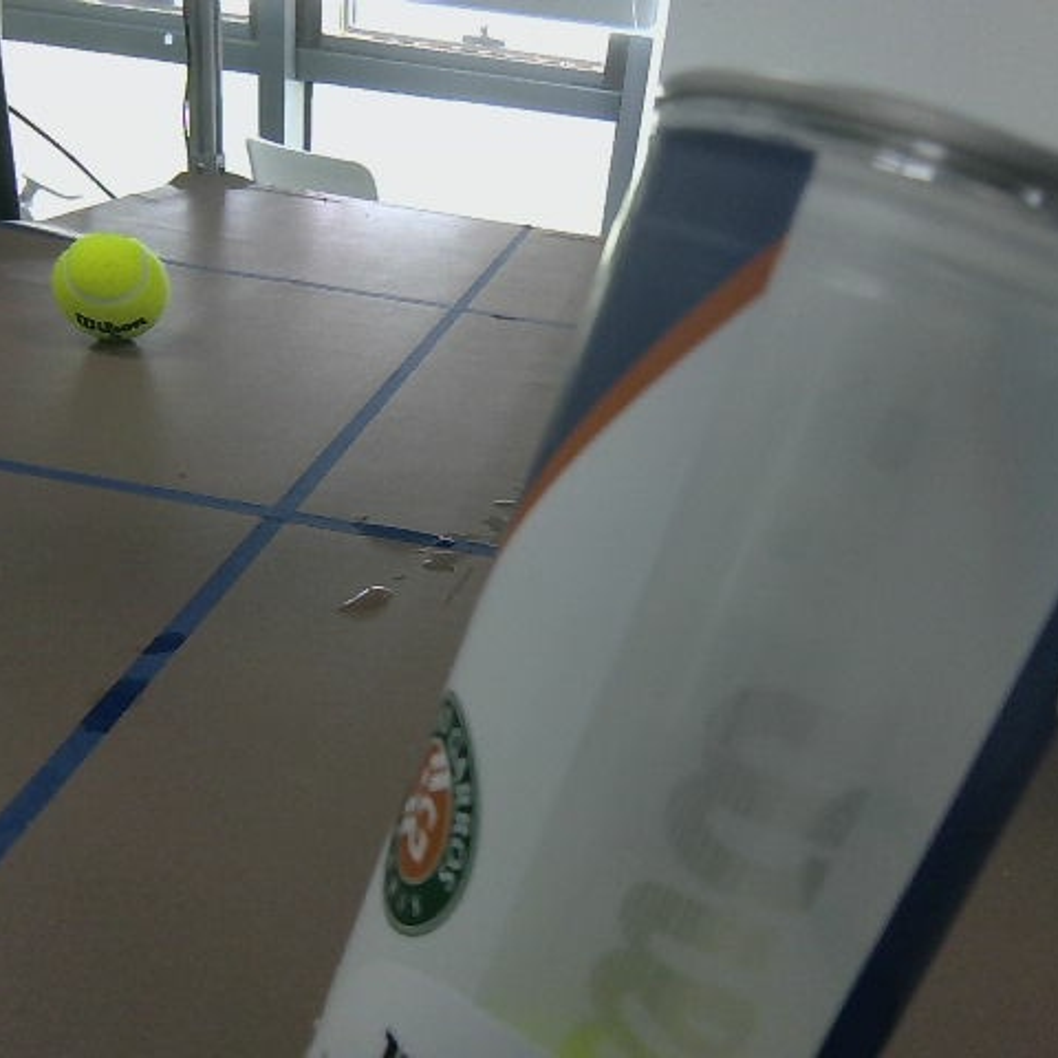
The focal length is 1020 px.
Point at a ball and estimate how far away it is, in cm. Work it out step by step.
Pixel: (109, 276)
Endpoints: (110, 234), (110, 340)
Apparent size = 340 − 234 = 106 px
Physical size ≈ 6.5 cm
Depth = focal length × physical size / apparent size = 1020 × 6.5 / 106 = 62.5 cm
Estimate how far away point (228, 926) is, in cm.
27.3
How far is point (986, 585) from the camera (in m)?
0.11
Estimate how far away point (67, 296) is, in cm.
63.2
